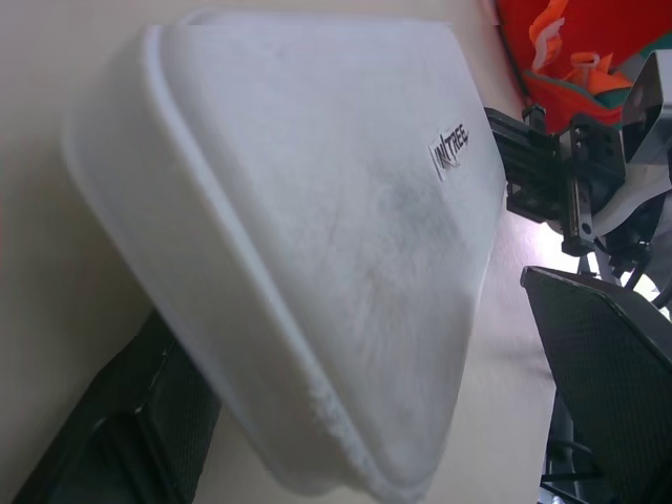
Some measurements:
What depth would a depth sensor at the camera report for the point at (317, 80)?
7.3 centimeters
How much farther off is the point at (575, 126) than the point at (419, 334)?
13.8 centimeters
what is distance of the point at (154, 482) to the camera
6.0 centimeters
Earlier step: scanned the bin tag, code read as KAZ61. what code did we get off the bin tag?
The bin tag code was KAZ61.
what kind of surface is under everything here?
It's a plain, smooth, pale surface.
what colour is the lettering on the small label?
Black
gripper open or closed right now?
Open, jaws apart
What depth would a depth sensor at the camera report for the box located at (314, 242)?
6.0 centimeters
